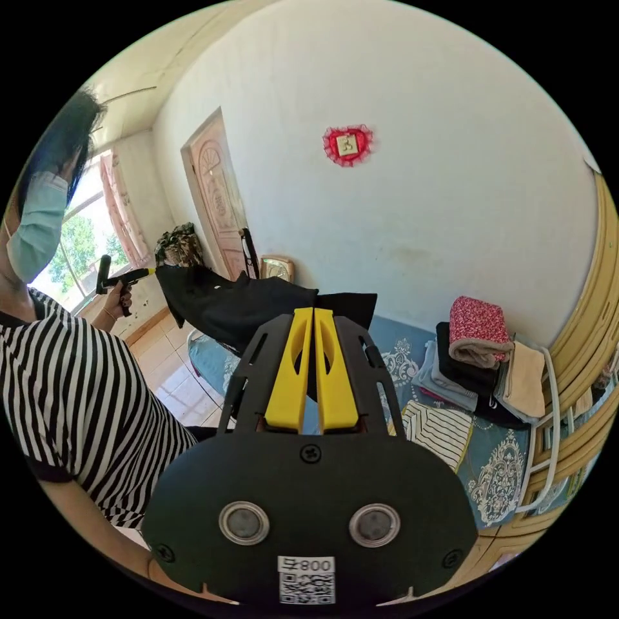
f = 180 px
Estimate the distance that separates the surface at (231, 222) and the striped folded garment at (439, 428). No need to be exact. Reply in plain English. 239 centimetres
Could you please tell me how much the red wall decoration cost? I'm sorry, but I can't tell its price from a photo.
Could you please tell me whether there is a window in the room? Yes, there is.
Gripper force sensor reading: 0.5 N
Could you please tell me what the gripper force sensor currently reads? The gripper force sensor reads 0.5 N.
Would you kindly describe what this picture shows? A person in a face mask and a striped top stands in a bright room holding a gripper device, with a black garment stretched out near a yellow-fingered gripper and a pile of folded fabrics on a blue patterned surface.
